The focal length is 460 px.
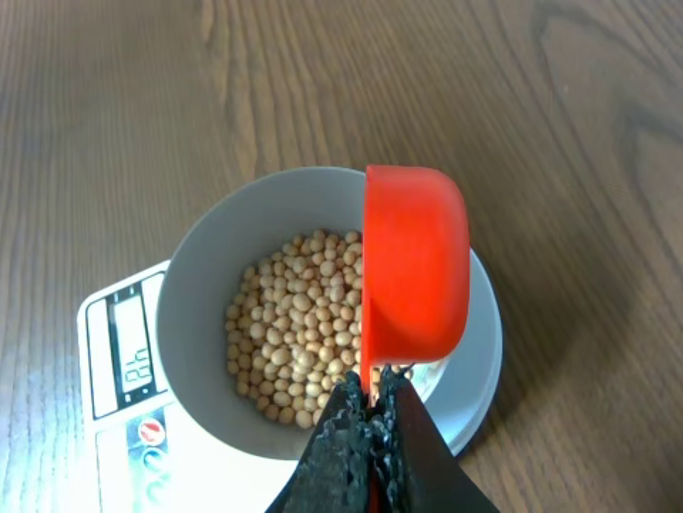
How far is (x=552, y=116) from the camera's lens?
11.59 inches

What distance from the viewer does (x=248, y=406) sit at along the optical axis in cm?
20.4

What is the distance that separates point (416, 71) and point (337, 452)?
30.8 cm

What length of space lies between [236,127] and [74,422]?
0.691ft

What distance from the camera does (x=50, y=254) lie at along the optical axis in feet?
1.02

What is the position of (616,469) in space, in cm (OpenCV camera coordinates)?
(12.9, 9.9, 20.9)

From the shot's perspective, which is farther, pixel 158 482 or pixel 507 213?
pixel 507 213

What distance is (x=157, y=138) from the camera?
33.9cm

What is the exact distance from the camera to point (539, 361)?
23.4 centimetres

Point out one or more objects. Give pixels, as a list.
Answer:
- red scoop [416,264]

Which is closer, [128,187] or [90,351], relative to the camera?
[90,351]

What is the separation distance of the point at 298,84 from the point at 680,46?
26.6cm

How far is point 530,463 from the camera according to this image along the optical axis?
216mm

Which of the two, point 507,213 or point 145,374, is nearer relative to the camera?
point 145,374

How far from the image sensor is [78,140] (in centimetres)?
35.2

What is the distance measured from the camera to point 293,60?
13.81 inches

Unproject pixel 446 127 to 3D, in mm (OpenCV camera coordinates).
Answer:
(70, -86, 304)

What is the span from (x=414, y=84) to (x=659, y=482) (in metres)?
0.27
